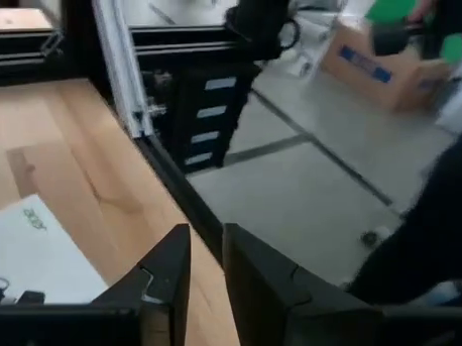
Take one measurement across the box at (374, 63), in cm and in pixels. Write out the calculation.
Actual size ~ 73.0 cm
Endpoints: (332, 41), (434, 94)
Apparent size = sqrt((434 - 332)**2 + (94 - 41)**2) = 115 px
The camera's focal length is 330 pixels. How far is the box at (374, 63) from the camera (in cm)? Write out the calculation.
Distance = focal length * actual size / apparent size = 330 * 73.0 / 115 = 209.5 cm
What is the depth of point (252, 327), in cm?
7.7
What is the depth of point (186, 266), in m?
0.076
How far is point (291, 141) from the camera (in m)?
1.524
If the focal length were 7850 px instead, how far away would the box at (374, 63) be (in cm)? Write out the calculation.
Distance = focal length * actual size / apparent size = 7850 * 73.0 / 115 = 4983.0 cm
